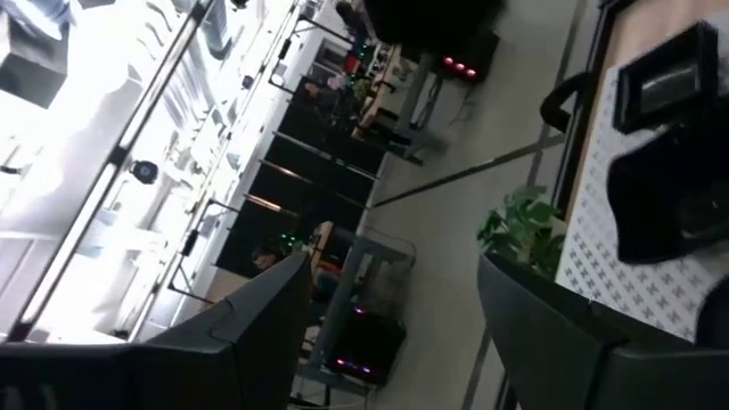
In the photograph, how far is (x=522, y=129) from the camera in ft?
7.952

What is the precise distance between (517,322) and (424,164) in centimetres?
384.9

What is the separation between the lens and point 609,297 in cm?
27.1

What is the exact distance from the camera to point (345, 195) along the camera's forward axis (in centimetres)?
434.6

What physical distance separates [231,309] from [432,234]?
3045 mm

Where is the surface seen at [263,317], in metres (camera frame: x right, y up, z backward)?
(-0.019, -0.020, -0.068)

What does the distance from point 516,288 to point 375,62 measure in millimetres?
3856

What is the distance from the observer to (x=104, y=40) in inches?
84.79

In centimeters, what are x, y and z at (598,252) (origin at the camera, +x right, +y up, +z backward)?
(18.9, -3.6, -29.8)

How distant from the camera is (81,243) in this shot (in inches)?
92.92

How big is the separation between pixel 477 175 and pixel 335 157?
204.9cm

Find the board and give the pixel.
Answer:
[616,256]

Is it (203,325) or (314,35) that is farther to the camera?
(314,35)

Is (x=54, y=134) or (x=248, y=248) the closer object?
(x=54, y=134)

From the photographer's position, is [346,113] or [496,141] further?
[346,113]

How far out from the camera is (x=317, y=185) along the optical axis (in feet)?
14.109

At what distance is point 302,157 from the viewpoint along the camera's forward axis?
4.291 meters

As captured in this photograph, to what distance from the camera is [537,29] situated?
281.5cm
